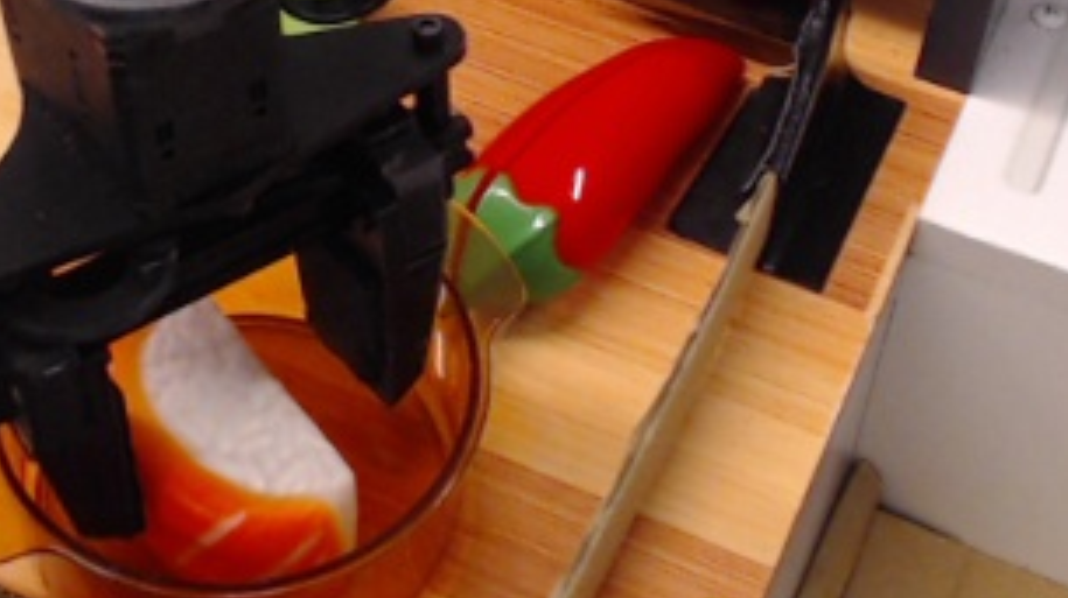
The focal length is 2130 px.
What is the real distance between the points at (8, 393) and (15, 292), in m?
0.016
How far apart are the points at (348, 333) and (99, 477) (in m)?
0.060
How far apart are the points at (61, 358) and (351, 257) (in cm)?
6.5
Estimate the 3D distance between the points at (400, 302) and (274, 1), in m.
0.074
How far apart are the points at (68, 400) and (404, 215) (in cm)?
6.3
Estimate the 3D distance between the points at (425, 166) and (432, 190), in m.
0.004
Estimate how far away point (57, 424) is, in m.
0.328
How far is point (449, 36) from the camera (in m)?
0.353
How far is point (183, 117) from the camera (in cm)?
31.4
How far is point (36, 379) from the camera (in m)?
0.321
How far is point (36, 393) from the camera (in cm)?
32.2
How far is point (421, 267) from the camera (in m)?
0.360
